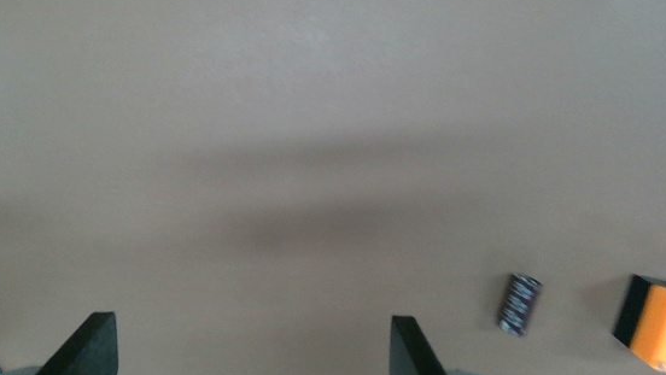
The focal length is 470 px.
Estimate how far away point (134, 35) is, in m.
0.504
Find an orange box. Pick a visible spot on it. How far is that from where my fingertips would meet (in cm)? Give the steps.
Where the fingertips would meet: at (258, 327), depth ≈ 16.4 cm
Orange box: at (650, 337), depth ≈ 47.7 cm
Ahead = object depth - fingertip depth = 47.7 - 16.4 = 31.3 cm
Right of the fingertips ≈ 38.4 cm
Down from the fingertips ≈ 12.6 cm
Straight-line distance = √(ahead² + right² + down²) = √(31.3² + 38.4² + 12.6²) = 51.1 cm
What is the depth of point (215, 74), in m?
0.506
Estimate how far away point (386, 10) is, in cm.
48.7
